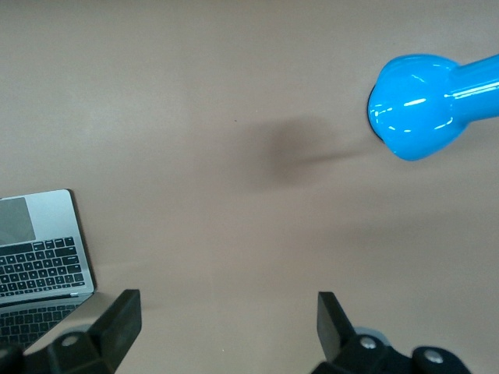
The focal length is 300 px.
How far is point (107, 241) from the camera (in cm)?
58.3
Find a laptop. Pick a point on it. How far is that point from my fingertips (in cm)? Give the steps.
Where the fingertips would meet: at (231, 297), depth ≈ 16.4 cm
Laptop: at (45, 276), depth ≈ 58.6 cm
Forward = object depth − fingertip depth = 58.6 − 16.4 = 42.2 cm
Right of the fingertips ≈ -39.3 cm
Down from the fingertips ≈ 11.5 cm
Straight-line distance = √(forward² + right² + down²) = √(42.2² + (-39.3)² + 11.5²) = 58.8 cm
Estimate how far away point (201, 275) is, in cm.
59.6
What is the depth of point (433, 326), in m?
0.618
